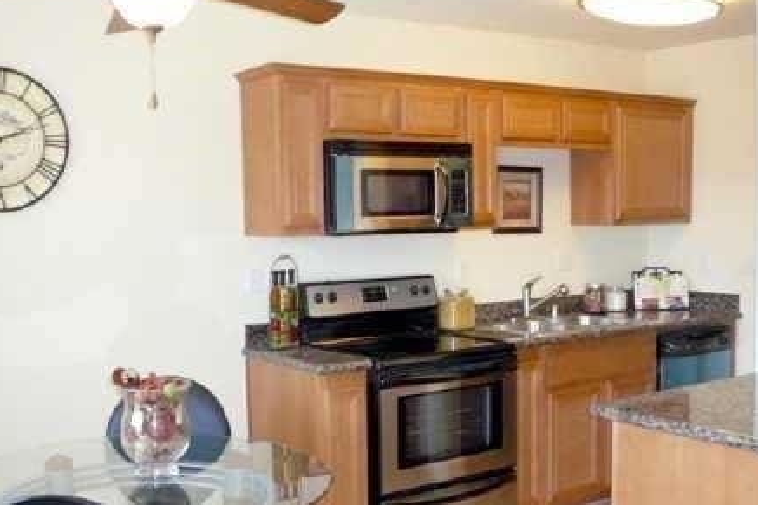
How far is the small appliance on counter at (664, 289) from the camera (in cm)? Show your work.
Edge pixels: (632, 289), (689, 289)
Actual size ≈ 32.9 cm
Size in pixels = 689 - 632 = 57 px
Focal length ≈ 920 px
Depth = focal length × actual size / size in pixels = 920 × 32.9 / 57 = 531.0 cm
